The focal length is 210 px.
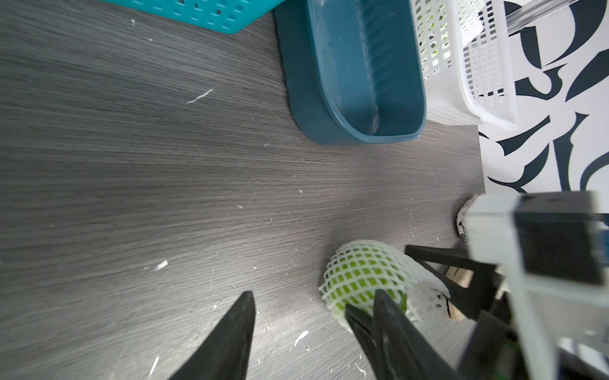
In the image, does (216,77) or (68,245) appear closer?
(68,245)

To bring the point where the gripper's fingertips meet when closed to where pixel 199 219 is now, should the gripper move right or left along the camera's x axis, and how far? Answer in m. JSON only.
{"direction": "left", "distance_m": 0.081}

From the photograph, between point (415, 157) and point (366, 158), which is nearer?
point (366, 158)

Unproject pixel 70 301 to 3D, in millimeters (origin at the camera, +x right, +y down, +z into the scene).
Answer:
(-129, 60, 115)

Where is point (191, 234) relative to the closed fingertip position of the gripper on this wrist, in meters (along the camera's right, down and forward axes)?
(-0.085, -0.016, 0.056)

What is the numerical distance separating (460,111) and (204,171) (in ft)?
1.005

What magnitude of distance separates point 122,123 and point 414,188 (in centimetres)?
35.9

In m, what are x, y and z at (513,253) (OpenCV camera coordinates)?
(0.098, 0.032, 0.102)

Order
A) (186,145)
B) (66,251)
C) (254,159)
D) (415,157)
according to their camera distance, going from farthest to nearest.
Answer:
(415,157), (254,159), (186,145), (66,251)

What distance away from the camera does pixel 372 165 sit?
284 mm

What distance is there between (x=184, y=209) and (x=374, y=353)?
0.164 m

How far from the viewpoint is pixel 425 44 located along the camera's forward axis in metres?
0.259

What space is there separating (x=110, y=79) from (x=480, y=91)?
528 mm

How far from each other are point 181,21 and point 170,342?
21.4 cm

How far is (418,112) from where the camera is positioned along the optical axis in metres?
0.248

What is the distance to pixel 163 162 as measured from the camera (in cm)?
14.6

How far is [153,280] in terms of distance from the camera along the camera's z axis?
0.447 feet

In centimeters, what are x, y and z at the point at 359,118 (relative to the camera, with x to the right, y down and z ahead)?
(6.3, -7.6, 26.9)

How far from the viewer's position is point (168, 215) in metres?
0.145

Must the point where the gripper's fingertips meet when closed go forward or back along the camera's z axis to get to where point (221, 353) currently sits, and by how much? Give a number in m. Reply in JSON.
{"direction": "back", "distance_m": 0.032}

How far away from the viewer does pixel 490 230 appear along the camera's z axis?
0.106 metres

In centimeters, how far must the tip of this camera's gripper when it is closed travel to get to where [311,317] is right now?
13.0

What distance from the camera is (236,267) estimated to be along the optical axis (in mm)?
168

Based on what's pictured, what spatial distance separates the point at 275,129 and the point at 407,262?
0.544ft

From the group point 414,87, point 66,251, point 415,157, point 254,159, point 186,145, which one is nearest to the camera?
point 66,251

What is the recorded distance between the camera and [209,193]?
0.162m
